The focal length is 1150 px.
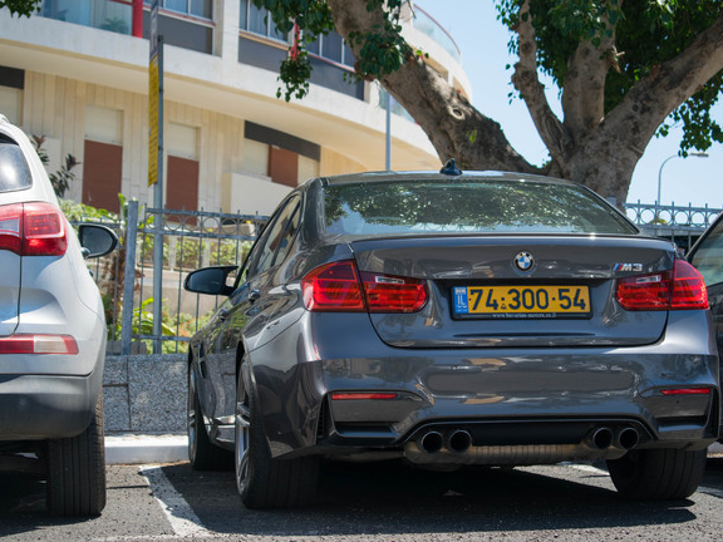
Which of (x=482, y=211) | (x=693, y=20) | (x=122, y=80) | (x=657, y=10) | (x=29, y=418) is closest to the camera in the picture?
(x=29, y=418)

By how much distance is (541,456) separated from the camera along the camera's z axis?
4.63 meters

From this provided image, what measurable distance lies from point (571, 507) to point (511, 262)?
134 cm

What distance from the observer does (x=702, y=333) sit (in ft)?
15.4

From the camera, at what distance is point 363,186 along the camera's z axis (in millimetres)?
5524

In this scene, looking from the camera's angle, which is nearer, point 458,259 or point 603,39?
point 458,259

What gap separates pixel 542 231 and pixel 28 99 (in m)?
25.5

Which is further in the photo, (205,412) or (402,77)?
(402,77)

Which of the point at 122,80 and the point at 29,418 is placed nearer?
the point at 29,418

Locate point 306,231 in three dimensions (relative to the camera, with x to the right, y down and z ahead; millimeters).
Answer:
(-242, -175, 5108)

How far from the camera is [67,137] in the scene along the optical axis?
2915 cm

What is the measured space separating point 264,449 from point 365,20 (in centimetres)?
764

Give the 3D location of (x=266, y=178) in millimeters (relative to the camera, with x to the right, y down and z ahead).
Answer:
(-2747, -2675, 33435)

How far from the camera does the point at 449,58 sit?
37349 millimetres

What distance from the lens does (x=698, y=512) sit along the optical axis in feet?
16.7

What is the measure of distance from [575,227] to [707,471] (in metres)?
3.22

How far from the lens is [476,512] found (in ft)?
16.6

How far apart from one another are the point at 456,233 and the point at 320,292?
1.98 ft

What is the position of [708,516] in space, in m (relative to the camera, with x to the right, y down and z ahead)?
(1.51, 1.06, 4.99)

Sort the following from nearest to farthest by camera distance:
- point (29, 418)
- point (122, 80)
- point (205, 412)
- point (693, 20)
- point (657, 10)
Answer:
point (29, 418), point (205, 412), point (657, 10), point (693, 20), point (122, 80)

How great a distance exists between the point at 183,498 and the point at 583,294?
2433mm

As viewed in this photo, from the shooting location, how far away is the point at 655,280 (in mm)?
4676

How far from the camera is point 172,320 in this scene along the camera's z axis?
34.9ft
